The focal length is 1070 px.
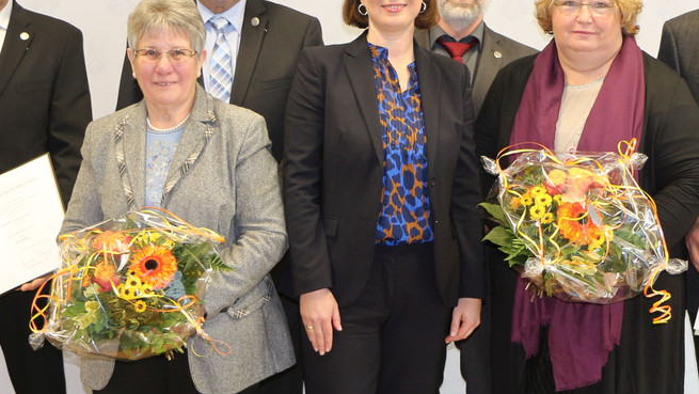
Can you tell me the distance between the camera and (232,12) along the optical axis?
3.56 metres

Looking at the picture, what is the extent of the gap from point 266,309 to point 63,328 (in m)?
0.56

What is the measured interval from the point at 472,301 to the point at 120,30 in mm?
2051

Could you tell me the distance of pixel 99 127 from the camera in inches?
117

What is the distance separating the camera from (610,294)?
273 centimetres

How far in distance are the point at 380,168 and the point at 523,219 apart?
40 cm

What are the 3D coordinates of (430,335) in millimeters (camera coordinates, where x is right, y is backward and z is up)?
(222, -2907, -380)

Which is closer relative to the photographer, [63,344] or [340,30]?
[63,344]

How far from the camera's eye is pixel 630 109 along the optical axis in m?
2.92

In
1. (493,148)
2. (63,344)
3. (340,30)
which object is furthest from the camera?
(340,30)

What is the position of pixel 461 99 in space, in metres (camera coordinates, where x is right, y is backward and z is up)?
(0.31, -2.95, 0.26)

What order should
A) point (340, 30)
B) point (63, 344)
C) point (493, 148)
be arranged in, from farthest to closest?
1. point (340, 30)
2. point (493, 148)
3. point (63, 344)

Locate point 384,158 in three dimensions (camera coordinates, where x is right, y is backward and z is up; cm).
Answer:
(9, -282, 10)

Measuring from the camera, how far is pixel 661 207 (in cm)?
289

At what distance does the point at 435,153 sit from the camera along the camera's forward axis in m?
2.85

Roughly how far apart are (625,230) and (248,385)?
1.08 m

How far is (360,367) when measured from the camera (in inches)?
112

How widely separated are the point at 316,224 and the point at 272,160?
244 millimetres

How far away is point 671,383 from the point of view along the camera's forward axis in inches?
118

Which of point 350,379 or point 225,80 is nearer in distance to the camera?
point 350,379

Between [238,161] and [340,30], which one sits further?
[340,30]

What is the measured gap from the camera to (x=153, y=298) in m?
2.58

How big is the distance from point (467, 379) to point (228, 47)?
1408mm
